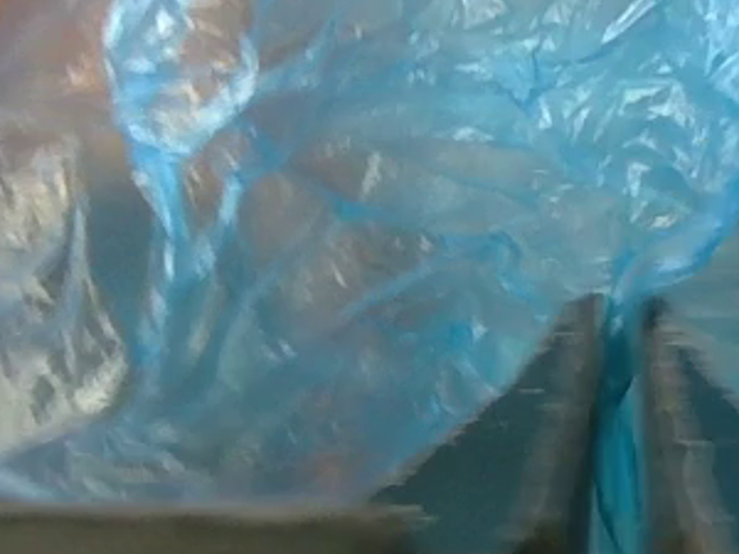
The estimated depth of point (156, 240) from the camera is 0.222 meters.
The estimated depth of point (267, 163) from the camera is 0.223 meters.
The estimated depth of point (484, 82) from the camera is 0.213 meters.
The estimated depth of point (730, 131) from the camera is 0.200 meters.
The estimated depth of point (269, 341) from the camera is 0.214 meters.
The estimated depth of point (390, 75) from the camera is 0.220 meters.
